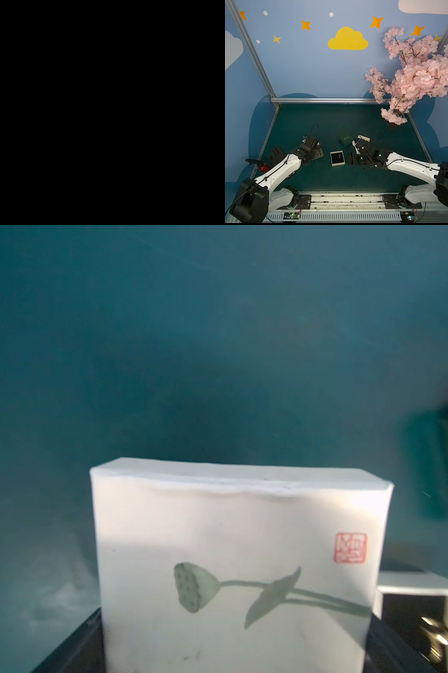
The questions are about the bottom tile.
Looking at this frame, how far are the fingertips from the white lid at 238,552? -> 3.8 cm
